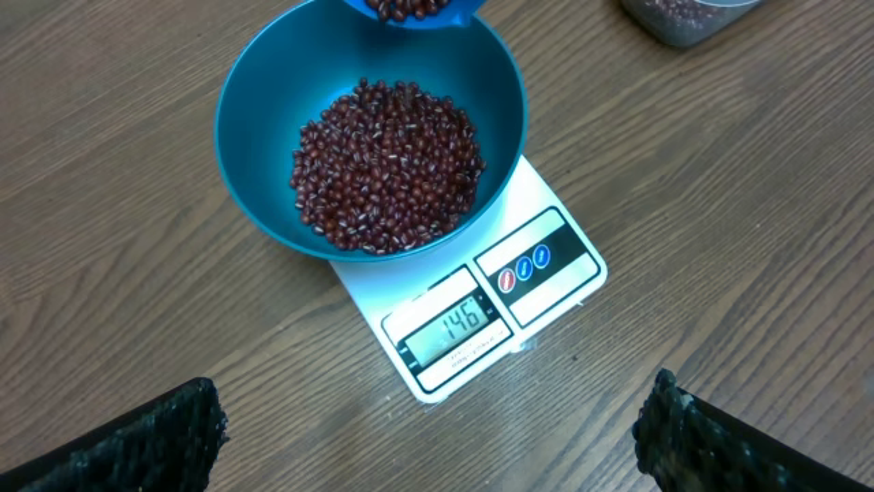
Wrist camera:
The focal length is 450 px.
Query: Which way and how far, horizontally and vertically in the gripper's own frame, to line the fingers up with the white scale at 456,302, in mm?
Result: Shift 12 millimeters right and 88 millimeters down.
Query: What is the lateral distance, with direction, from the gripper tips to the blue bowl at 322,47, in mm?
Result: It comes to 74 millimeters left.
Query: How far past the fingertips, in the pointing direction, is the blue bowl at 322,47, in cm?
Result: That'd be 23.9 centimeters.
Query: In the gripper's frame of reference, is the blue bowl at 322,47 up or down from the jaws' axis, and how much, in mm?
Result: It's 63 millimeters up in the gripper's frame.
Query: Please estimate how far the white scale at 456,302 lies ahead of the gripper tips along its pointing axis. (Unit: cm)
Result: Still 17.5 centimeters.
